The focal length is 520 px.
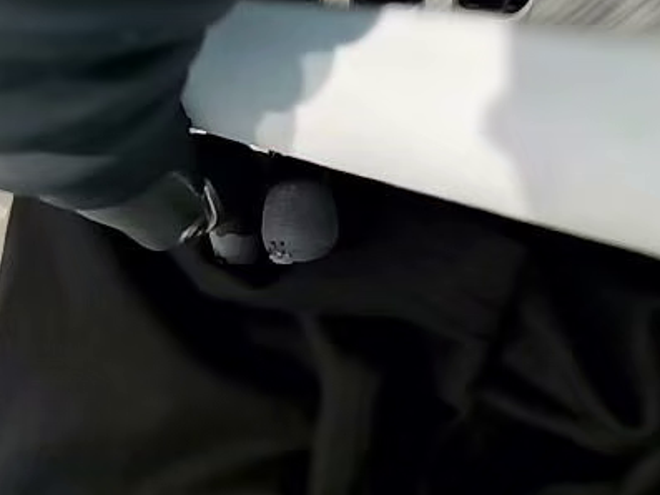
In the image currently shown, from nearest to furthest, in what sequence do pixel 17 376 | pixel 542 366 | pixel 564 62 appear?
pixel 564 62 → pixel 542 366 → pixel 17 376

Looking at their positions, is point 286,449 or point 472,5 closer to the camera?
point 472,5

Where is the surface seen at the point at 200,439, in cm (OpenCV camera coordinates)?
(-3.4, 5.1, 14.1)

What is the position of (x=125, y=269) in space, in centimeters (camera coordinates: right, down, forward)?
(-5.8, 0.6, 14.9)

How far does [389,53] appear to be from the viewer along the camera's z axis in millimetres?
71

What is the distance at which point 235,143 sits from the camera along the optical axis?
0.11 m

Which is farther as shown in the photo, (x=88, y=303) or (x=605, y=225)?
(x=88, y=303)

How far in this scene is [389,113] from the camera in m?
0.07

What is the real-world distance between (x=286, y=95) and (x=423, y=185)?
0.03 metres

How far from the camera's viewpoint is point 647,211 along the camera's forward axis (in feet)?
0.20

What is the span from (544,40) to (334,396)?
9.7 centimetres

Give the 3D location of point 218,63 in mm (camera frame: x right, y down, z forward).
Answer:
(-18, -30, 86)

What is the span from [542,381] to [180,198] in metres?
0.09

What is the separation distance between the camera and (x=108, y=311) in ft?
0.49

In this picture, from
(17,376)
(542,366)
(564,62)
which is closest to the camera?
(564,62)

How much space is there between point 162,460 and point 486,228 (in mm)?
105

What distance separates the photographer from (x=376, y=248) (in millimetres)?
133

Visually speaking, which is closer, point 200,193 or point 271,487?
point 200,193

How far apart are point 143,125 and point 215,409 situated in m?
0.09

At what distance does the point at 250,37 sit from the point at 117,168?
30mm

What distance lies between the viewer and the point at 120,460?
0.15 meters

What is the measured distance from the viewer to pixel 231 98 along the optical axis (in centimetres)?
8.7

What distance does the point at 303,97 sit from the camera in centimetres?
8.0
